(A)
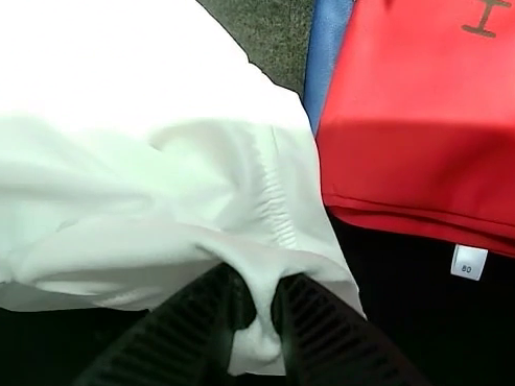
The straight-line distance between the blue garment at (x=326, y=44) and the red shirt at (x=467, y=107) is 7.1 cm.
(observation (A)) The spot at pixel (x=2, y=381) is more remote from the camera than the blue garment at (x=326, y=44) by 3.6 cm.
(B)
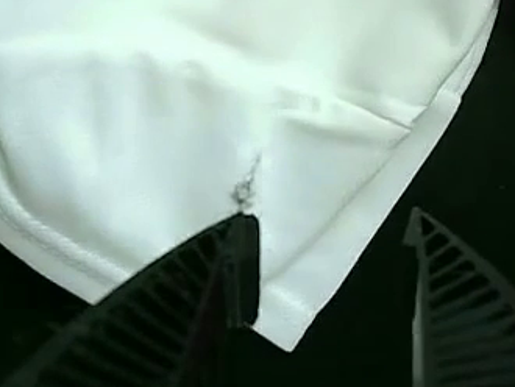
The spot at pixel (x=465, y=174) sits 24.9 cm from the camera.
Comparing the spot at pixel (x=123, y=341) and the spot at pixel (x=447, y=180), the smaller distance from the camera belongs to the spot at pixel (x=123, y=341).
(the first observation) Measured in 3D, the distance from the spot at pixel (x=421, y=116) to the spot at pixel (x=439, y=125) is 0.9 cm.
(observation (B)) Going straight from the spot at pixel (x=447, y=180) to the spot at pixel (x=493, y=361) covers 15.9 cm.
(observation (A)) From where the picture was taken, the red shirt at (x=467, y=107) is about 20.2 cm away.
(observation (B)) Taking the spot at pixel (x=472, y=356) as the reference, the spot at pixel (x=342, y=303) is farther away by 15.4 cm.
